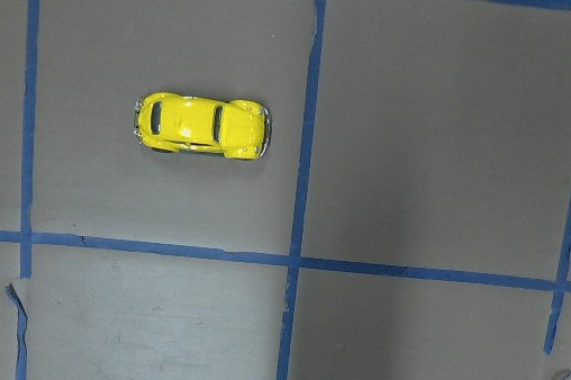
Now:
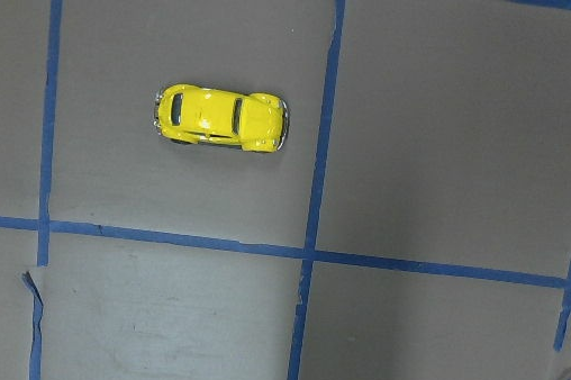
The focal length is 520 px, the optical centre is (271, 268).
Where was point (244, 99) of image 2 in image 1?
[224, 106]
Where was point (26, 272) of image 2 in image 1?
[9, 285]
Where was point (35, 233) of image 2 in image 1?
[17, 245]
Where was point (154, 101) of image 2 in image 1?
[134, 110]
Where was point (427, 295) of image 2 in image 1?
[415, 300]
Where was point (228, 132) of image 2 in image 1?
[209, 140]
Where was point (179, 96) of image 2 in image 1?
[158, 104]
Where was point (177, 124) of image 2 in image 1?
[157, 133]
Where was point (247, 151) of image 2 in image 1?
[230, 158]
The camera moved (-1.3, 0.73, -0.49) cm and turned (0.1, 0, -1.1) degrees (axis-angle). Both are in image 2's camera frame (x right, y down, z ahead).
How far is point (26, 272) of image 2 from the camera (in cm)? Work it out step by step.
Match in image 1: (9, 285)
Lens distortion: small
Without the rotation = (9, 285) rotated by (-0.1, 0, 1.1) degrees = (9, 281)
Parallax in x = 9 - 26 = -17 px
Pixels from centre = 9 - 271 = -262 px
Depth = (focal length * move right - pixels from centre * move ahead) / parallax = (520 * (-1.3) - (-262) * (-0.49)) / (-17) = (-676 - 128.38) / (-17) = -804.38 / (-17) = 47.3 cm
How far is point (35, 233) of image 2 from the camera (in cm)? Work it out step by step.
Match in image 1: (17, 245)
Lens distortion: small
Without the rotation = (17, 245) rotated by (-0.1, 0, 1.1) degrees = (18, 241)
Parallax in x = 18 - 35 = -17 px
Pixels from centre = 18 - 271 = -253 px
Depth = (focal length * move right - pixels from centre * move ahead) / parallax = (520 * (-1.3) - (-253) * (-0.49)) / (-17) = (-676 - 123.97) / (-17) = -799.97 / (-17) = 47.1 cm
